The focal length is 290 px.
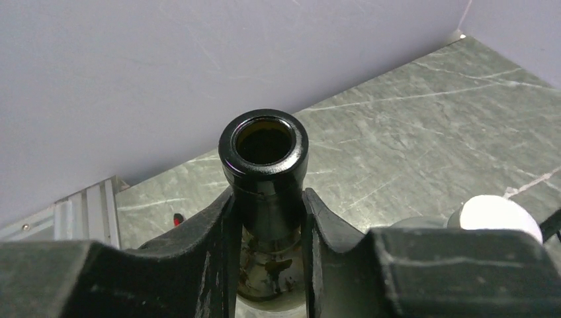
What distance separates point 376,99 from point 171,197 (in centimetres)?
37.0

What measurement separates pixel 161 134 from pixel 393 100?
38.1 centimetres

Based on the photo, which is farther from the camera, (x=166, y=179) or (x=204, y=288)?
(x=166, y=179)

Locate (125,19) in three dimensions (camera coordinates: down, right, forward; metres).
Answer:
(-0.149, -0.173, 0.307)

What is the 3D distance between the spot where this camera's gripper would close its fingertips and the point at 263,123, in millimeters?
54

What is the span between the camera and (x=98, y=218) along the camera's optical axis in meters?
0.423

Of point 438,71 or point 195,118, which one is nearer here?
point 195,118

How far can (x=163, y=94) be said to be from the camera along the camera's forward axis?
391mm

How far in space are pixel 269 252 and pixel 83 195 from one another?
44.1 centimetres

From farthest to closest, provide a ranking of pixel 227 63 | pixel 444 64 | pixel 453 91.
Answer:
1. pixel 444 64
2. pixel 453 91
3. pixel 227 63

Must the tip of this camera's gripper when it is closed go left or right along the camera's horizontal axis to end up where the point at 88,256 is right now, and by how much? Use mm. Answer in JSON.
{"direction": "left", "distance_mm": 21}

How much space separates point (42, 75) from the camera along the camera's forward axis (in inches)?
12.23

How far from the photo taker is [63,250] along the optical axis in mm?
35

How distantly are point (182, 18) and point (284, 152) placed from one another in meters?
0.298

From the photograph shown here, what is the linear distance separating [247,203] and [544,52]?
23.16 inches

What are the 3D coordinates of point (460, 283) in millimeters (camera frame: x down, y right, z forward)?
(13, 18, 29)

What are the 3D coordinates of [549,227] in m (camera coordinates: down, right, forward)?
(0.083, 0.312, 0.336)

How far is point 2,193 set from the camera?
15.51 inches

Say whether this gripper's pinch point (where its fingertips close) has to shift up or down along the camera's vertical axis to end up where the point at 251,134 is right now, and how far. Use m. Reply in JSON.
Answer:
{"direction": "up", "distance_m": 0.027}

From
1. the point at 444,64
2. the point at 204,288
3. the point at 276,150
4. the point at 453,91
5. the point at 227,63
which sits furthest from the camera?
the point at 444,64

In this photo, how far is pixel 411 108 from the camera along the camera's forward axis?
472mm

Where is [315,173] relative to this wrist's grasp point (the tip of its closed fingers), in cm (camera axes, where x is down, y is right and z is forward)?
(0.4, 5.0, 27.5)

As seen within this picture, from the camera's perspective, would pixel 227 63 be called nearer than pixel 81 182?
Yes

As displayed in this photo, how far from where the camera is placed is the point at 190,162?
18.33 inches

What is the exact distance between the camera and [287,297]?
144 mm

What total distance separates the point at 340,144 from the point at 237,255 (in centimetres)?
34.7

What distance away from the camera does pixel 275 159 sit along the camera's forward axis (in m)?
0.116
